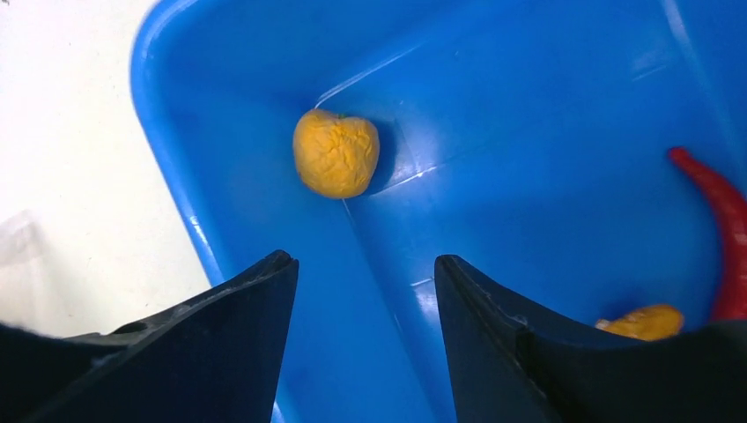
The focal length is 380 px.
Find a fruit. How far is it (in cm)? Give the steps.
Position in the image: (336, 140)
Edge pixels: (293, 147), (375, 164)
Apparent span = √((375 - 293)² + (164 - 147)²) = 84 px
True span ≈ 5.4 cm
Depth = focal length · true span / apparent span = 380 · 5.4 / 84 = 24.4 cm
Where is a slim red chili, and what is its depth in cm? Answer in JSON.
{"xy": [724, 198], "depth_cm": 21.4}
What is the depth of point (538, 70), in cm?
24.5
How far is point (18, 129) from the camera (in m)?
0.384
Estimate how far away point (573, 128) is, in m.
0.243
